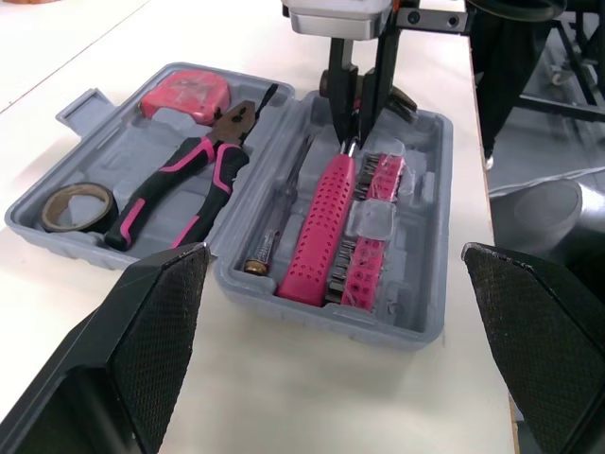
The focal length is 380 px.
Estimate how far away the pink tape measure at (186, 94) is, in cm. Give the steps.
Physical span ≈ 6.3 cm
Edge pixels: (150, 90), (230, 100)
Apparent span = √((230 − 150)² + (100 − 90)²) = 81 px
Distance = focal length × physical span / apparent span = 380 × 6.3 / 81 = 29.6 cm
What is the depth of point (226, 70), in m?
0.32
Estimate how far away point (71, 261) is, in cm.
21.3
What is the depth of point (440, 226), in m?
0.23
